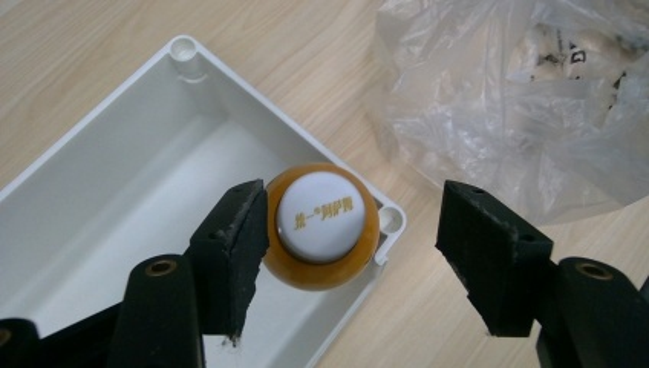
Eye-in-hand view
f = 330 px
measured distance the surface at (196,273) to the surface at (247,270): 0.014 m
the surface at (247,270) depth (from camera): 0.080 m
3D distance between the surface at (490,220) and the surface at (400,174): 0.217 m
